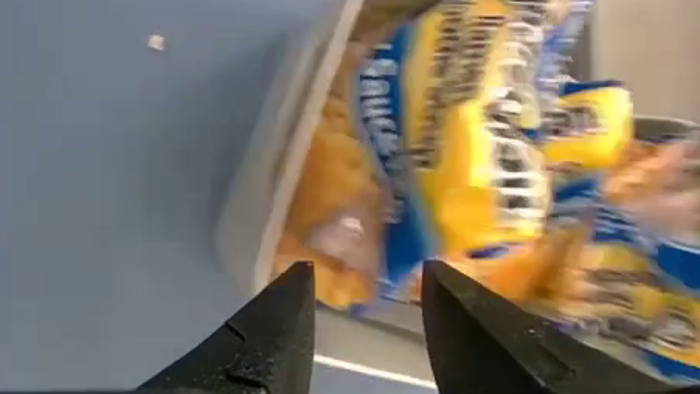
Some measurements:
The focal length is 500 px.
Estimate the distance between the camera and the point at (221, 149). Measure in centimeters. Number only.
21.4
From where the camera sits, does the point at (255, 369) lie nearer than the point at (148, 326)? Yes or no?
Yes
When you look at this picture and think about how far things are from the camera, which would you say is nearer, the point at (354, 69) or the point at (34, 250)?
point at (354, 69)
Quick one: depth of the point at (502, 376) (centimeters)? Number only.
7.0
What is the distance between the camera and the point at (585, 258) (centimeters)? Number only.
20.9
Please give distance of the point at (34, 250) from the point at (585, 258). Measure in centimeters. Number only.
21.4
